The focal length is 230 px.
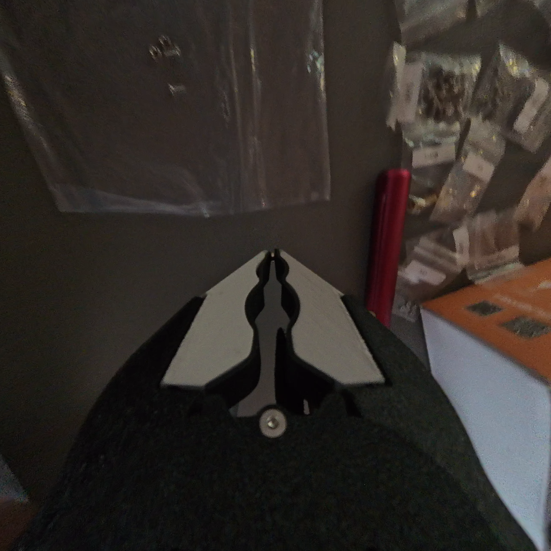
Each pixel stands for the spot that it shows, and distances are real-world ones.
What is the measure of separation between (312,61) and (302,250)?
111 millimetres

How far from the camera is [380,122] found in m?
0.146

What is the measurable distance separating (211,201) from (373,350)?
0.129m

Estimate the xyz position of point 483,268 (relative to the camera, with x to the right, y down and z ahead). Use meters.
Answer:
(0.160, -0.006, 0.178)

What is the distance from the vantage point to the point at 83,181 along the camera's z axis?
0.142 metres

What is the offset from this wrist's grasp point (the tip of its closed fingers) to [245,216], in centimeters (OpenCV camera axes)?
(-1.9, -2.4, 0.4)

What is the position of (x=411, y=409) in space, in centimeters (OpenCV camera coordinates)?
(3.4, 3.3, 5.8)

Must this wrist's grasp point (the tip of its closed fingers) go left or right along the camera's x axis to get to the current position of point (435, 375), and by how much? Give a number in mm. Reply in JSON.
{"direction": "right", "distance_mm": 139}

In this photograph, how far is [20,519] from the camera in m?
0.202

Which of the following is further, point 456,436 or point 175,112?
point 175,112

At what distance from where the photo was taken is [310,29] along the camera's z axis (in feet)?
0.425

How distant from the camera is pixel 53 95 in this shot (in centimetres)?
12.8

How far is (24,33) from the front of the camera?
12.0 cm

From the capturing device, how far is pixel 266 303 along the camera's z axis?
0.575ft

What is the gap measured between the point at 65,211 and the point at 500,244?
0.301m

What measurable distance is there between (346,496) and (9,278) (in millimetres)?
224

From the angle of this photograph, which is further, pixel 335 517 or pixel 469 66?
pixel 469 66

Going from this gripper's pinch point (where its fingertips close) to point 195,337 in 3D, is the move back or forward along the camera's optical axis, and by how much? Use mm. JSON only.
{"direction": "back", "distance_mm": 75}

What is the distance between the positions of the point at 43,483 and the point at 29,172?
262mm

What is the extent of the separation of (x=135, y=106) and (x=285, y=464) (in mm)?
181

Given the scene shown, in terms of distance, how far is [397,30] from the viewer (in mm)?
133

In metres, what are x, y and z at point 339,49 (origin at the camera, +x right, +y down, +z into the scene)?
(0.037, -0.131, 0.133)

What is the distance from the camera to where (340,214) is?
0.161m

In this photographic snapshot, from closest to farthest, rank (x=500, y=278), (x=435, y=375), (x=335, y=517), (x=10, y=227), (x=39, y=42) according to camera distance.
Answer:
(x=335, y=517) → (x=39, y=42) → (x=10, y=227) → (x=500, y=278) → (x=435, y=375)

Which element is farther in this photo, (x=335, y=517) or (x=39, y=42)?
(x=39, y=42)

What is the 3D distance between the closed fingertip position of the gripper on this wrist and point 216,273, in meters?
0.045

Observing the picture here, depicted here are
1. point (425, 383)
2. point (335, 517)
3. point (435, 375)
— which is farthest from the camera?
point (435, 375)
